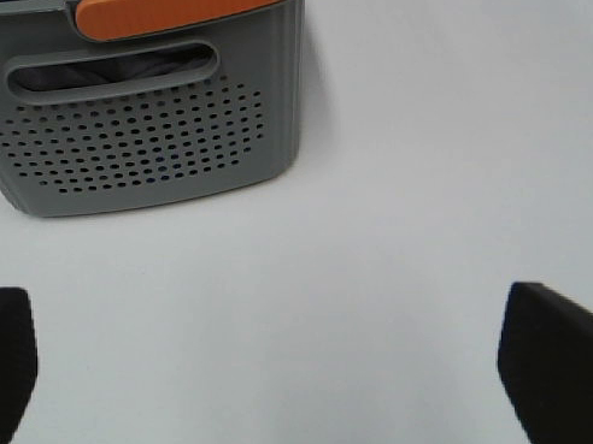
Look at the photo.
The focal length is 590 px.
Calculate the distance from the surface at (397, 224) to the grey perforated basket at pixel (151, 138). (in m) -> Around 0.186m.
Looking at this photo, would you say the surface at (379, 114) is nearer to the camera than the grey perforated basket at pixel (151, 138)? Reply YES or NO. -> NO
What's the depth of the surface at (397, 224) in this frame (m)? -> 0.439m.
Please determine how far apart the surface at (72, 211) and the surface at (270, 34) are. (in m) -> Somewhere around 0.204m.
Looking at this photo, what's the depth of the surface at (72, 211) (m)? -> Roughly 0.435m from the viewpoint.
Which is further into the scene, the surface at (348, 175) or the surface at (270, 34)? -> The surface at (348, 175), by depth.
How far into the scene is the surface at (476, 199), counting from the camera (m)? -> Around 0.452m.
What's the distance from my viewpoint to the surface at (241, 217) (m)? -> About 0.445m.
